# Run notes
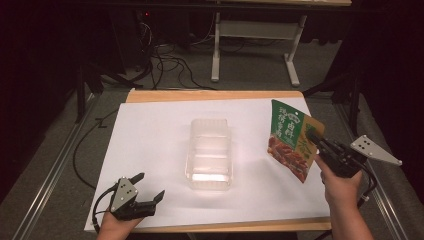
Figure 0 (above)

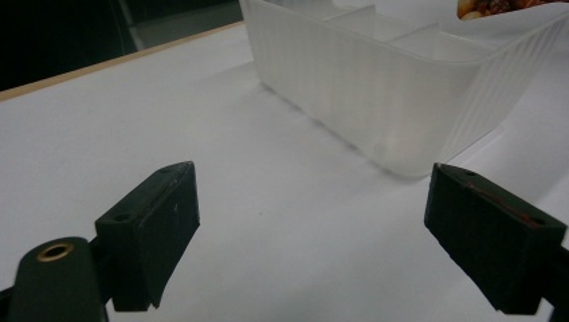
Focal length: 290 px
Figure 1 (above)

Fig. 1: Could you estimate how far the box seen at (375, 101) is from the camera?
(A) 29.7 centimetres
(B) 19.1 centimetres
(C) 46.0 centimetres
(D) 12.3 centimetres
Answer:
(B)
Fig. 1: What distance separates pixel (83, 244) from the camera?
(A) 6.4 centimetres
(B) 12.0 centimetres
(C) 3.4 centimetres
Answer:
(A)
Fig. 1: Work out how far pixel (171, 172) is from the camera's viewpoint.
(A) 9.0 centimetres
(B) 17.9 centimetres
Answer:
(A)
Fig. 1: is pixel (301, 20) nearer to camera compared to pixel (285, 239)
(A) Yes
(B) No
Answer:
(B)
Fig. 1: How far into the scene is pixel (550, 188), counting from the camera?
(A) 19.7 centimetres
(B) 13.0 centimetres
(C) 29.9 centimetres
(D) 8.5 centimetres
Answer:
(A)
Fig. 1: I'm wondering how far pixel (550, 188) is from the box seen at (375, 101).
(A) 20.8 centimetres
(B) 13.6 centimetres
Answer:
(B)
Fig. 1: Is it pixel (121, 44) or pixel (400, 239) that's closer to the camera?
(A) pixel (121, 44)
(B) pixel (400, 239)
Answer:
(B)
